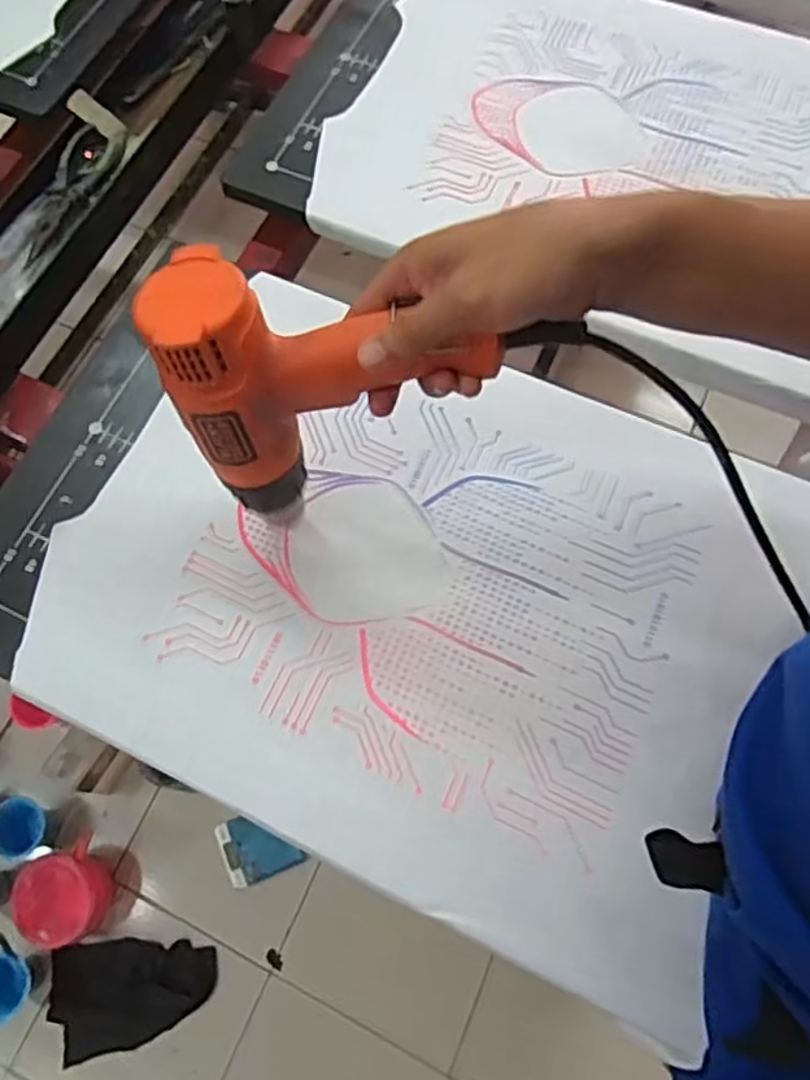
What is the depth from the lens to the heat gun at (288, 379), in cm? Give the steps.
Edges: (238, 502), (498, 339)
Real size across the view ≈ 17.9 cm
Size in pixels = √((498 − 238)² + (502 − 339)²) = 307 px
Focal length ≈ 760 px
Distance = focal length × real size ÷ size in pixels = 760 × 17.9 ÷ 307 = 44.3 cm
